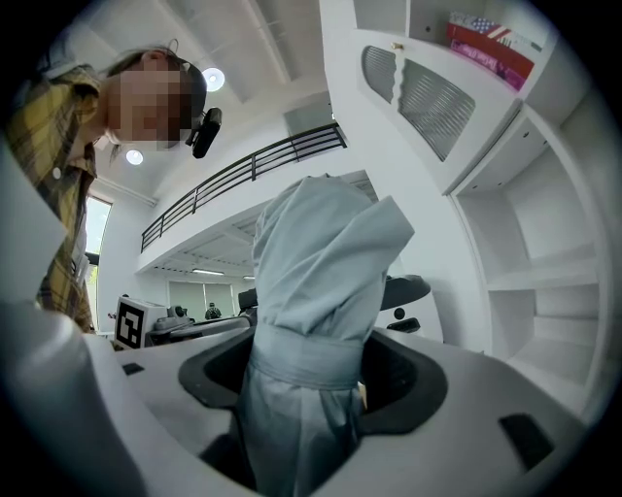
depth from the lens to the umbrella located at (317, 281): 0.074 m
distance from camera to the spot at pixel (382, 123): 0.782 m
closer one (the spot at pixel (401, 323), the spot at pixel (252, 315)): the spot at pixel (401, 323)
